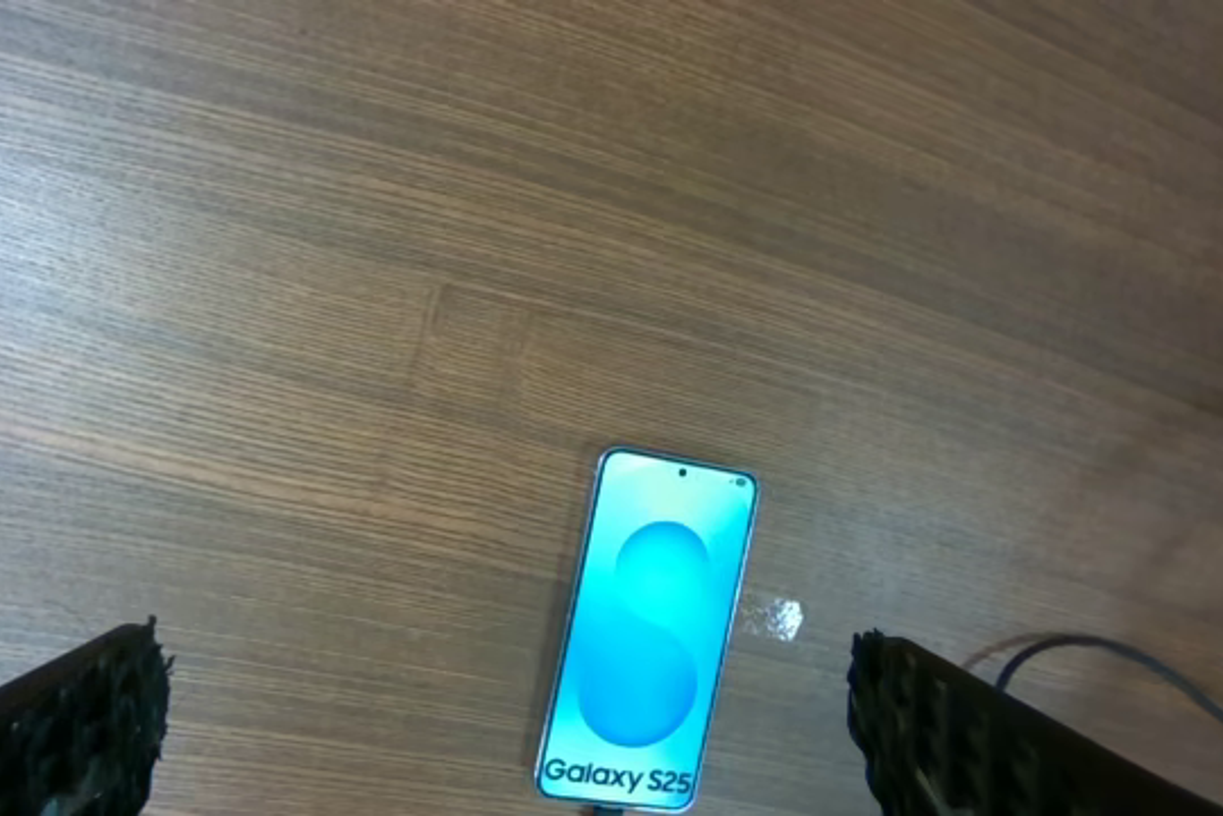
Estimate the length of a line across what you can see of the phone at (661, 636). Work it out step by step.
True size ~ 6.8 cm
Edge pixels: (569, 617), (724, 650)
Apparent size = sqrt((724 - 569)**2 + (650 - 617)**2) = 158 px
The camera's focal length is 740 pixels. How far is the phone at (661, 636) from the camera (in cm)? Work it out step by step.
Distance from the camera = focal length * true size / apparent size = 740 * 6.8 / 158 = 31.8 cm
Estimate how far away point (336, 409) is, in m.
0.282
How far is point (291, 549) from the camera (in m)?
0.281
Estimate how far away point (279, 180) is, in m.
0.275
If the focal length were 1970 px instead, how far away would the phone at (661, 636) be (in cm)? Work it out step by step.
Distance from the camera = focal length * true size / apparent size = 1970 * 6.8 / 158 = 84.8 cm
